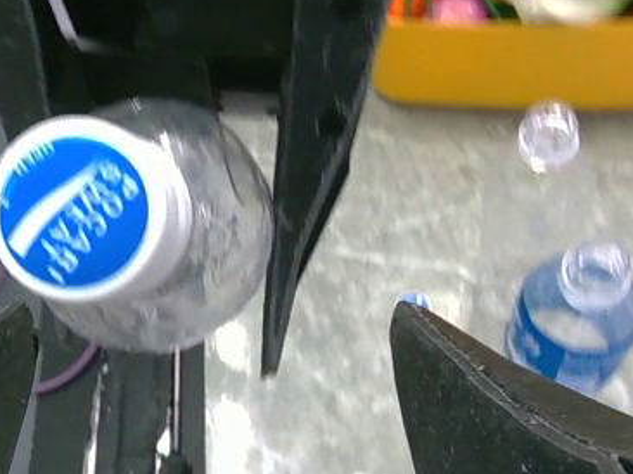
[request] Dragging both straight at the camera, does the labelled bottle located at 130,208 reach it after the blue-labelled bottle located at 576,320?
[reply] no
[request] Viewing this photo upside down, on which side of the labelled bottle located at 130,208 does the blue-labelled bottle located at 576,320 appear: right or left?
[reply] left
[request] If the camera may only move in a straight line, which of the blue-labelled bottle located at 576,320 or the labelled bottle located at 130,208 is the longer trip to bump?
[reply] the blue-labelled bottle
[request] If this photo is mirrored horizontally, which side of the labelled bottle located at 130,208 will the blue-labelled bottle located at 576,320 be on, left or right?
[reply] left
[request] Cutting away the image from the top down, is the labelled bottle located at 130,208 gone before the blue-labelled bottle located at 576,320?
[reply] yes
